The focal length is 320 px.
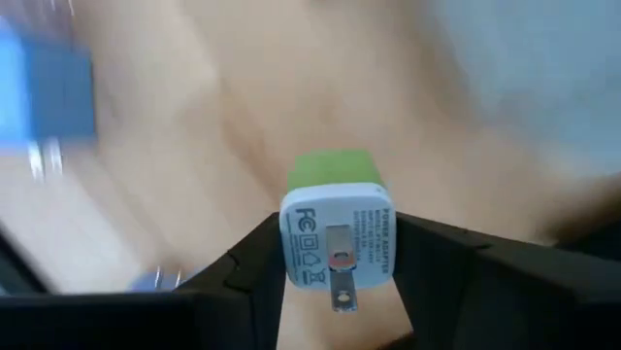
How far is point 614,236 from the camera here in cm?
18.9

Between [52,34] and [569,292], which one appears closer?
[569,292]

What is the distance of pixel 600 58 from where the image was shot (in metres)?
0.18

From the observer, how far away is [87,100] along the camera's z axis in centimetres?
18.9

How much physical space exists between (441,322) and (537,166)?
17.1 cm

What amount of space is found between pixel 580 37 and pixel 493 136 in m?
0.07

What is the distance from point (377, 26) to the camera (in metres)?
0.18

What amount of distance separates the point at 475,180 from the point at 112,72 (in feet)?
0.77

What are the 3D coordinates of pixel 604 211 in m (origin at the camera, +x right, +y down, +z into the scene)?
(0.186, 0.024, 0.197)

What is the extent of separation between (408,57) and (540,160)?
0.10 metres

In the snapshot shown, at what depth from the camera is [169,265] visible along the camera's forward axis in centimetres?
21.6

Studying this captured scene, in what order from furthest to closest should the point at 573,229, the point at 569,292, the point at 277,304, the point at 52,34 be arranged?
1. the point at 573,229
2. the point at 52,34
3. the point at 277,304
4. the point at 569,292

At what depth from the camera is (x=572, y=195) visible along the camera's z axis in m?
0.20

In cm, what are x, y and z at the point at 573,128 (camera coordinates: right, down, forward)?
(15.9, -2.6, 18.8)

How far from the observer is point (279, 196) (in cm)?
20.3

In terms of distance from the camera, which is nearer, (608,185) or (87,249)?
(608,185)

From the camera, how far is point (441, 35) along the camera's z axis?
0.18m

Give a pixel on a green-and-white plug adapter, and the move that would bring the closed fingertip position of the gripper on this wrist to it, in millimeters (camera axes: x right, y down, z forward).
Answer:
(335,228), offset (-3, -3, -24)
